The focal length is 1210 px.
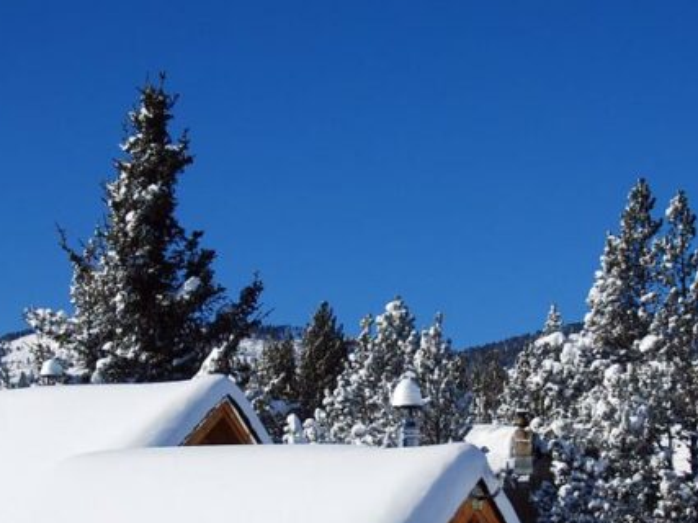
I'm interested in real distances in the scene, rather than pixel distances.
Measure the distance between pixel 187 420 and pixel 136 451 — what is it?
269 centimetres

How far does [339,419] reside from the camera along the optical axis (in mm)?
56737

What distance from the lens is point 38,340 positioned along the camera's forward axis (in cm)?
3804

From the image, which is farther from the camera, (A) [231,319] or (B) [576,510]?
(A) [231,319]

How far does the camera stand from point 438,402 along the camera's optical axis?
55634 mm

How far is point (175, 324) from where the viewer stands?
3679 centimetres

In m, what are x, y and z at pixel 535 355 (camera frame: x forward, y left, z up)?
(34.45, -5.37, -2.71)

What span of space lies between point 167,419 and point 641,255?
20.4 metres

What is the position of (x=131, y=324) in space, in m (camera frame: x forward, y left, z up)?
(36.30, 6.44, -1.91)

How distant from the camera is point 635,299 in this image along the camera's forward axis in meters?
33.4

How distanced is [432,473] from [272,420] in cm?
2959

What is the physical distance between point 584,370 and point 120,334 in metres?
13.8

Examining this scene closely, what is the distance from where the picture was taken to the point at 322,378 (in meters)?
69.9

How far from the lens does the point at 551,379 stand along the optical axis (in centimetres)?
3242

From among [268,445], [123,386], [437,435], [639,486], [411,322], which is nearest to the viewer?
[268,445]

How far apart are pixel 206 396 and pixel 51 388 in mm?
3294

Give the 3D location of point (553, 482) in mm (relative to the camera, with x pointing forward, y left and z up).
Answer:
(28004, -4833, -5236)

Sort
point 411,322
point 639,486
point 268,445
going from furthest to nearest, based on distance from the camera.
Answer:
1. point 411,322
2. point 639,486
3. point 268,445

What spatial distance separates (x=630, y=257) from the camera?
33567 mm

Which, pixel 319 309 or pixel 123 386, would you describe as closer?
pixel 123 386

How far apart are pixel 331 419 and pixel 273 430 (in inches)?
589

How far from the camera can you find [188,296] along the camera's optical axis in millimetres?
36467

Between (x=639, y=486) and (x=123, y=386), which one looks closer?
(x=123, y=386)
